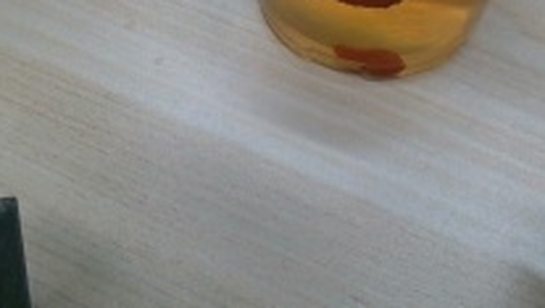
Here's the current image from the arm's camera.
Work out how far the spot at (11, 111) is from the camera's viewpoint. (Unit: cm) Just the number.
11.5
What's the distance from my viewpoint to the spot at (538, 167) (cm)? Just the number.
11.2
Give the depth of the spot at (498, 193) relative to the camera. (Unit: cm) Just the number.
10.9
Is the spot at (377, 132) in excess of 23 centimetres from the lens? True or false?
false
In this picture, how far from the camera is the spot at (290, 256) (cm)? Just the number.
10.2
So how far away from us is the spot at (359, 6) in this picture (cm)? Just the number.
10.3
